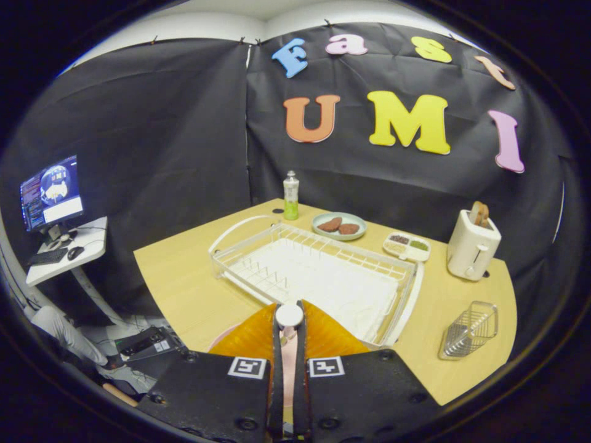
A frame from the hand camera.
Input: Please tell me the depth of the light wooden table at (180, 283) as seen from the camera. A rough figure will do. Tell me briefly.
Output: Looks like 38 cm.
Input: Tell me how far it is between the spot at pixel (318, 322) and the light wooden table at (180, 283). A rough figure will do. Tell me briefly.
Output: Close to 40 cm.
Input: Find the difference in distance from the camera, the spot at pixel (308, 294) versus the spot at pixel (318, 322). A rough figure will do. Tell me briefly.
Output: Depth difference is 27 cm.
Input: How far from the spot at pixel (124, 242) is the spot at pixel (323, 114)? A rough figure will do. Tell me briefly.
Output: About 117 cm apart.
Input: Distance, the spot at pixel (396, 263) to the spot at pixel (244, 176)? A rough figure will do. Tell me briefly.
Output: Roughly 96 cm in a straight line.
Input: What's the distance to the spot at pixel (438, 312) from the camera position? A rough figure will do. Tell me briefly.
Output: It's 30 cm away.
